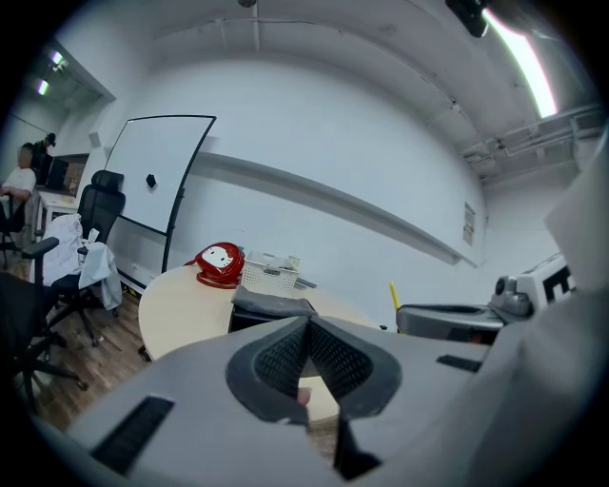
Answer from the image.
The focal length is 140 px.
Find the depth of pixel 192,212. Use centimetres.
97.6 cm
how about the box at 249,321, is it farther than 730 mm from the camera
No
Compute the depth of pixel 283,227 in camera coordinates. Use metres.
1.090 m
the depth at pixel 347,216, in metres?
1.163 m
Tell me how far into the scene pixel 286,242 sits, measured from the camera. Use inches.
43.2 in
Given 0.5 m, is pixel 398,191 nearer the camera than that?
No
